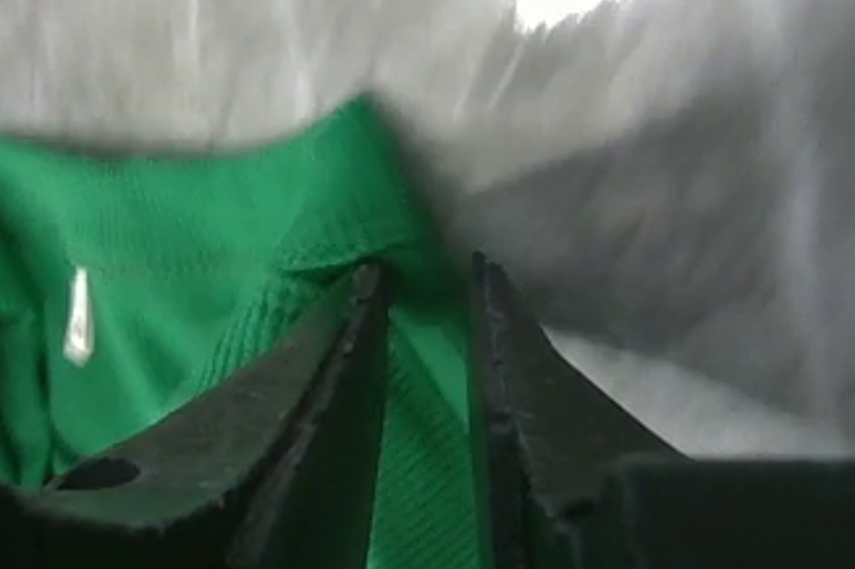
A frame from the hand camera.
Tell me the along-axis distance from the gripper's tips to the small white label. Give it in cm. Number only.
3.1

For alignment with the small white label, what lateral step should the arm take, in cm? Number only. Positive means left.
+8.0

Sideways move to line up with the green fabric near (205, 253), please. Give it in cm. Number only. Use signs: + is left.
+4.1

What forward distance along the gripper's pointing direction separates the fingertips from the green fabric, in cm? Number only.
2.4

